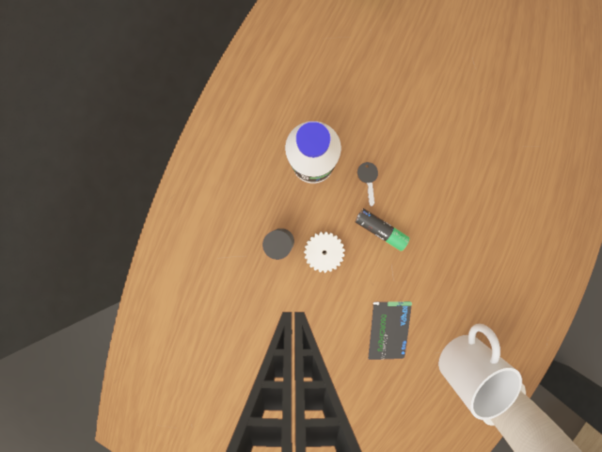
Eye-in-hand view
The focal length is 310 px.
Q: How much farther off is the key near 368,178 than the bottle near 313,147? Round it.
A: approx. 12 centimetres
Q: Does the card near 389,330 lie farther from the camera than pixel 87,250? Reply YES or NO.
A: NO
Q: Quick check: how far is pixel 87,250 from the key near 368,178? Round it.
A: approx. 78 centimetres
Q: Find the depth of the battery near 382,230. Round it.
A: approx. 36 centimetres
